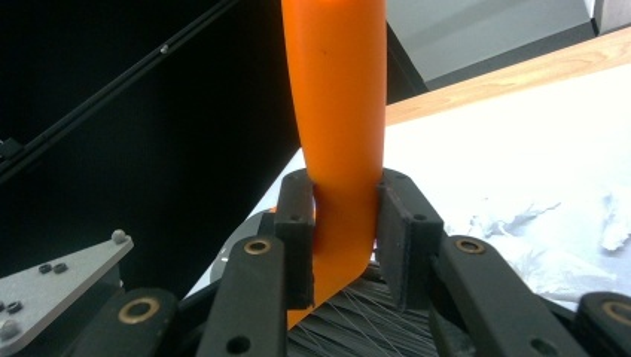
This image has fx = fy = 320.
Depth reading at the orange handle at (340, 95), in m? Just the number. 0.084
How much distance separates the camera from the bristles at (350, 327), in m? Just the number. 0.260
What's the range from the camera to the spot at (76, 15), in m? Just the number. 1.156
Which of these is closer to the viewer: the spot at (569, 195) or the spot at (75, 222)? spot at (569, 195)
